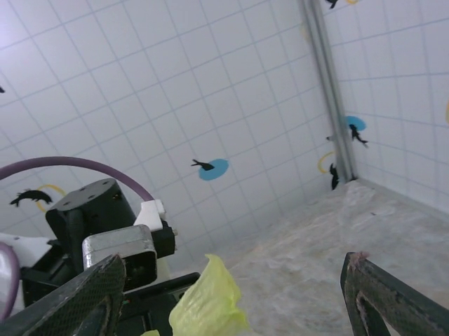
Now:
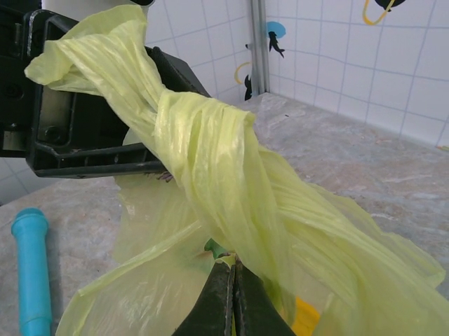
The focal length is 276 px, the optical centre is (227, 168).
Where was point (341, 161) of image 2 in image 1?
[435, 287]
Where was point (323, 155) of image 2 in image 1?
[412, 274]
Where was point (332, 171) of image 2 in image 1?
hidden
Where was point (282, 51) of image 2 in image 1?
[365, 142]
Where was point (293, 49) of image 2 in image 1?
[376, 142]
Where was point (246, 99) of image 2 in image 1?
[333, 186]
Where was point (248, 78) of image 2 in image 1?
[332, 166]
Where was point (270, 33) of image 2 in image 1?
[350, 125]
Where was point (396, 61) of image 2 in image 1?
out of view
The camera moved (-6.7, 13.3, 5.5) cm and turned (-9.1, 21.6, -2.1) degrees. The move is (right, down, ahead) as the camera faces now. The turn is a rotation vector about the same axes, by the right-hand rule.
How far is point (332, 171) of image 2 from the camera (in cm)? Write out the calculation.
Same point in image 1: hidden, so can't triangulate
Estimated depth ≈ 47.5 cm
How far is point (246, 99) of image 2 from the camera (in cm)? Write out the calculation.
Same point in image 1: (333, 186)
Lens distortion: small
With the camera's turn undone = (333, 186) rotated by (9.1, -21.6, 2.1) degrees = (224, 144)
Parallax in y = 144 − 99 = 45 px
Pixels from centre = 144 − 168 = -24 px
Depth = (focal length × move down − pixels from centre × move ahead) ÷ parallax = (276 × 13.3 − (-24) × 5.5) ÷ 45 = (3670.8 − (-132)) ÷ 45 = 3802.8 ÷ 45 = 84.5 cm
